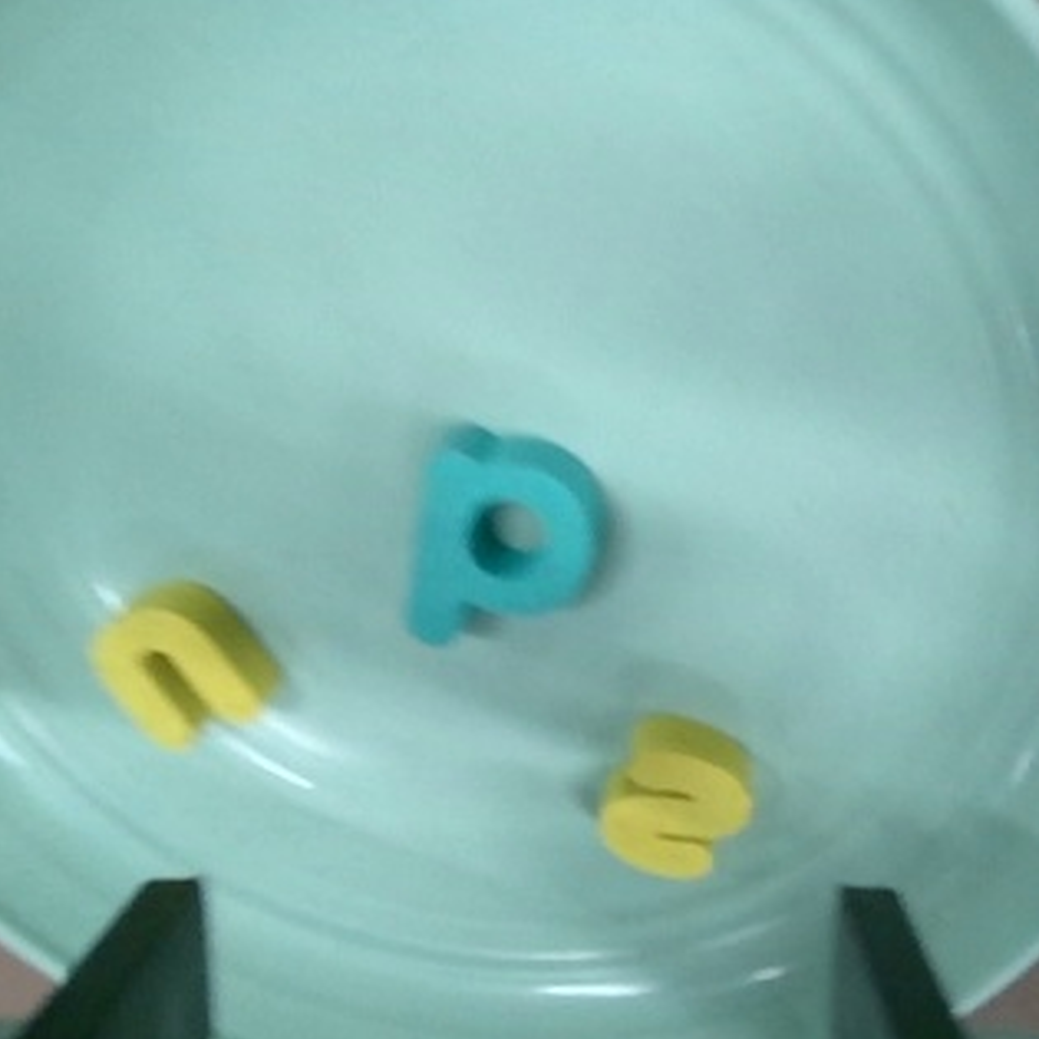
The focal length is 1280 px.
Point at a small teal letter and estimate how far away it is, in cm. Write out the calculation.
Pixel: (516, 512)
Endpoints: (419, 531), (599, 555)
Apparent size = √((599 - 419)² + (555 - 531)²) = 182 px
True size ≈ 2.5 cm
Depth = focal length × true size / apparent size = 1280 × 2.5 / 182 = 17.6 cm
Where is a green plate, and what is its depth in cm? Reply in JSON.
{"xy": [229, 87], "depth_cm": 15.7}
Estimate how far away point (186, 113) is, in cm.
15.9
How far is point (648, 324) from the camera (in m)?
0.163
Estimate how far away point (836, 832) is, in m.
0.188
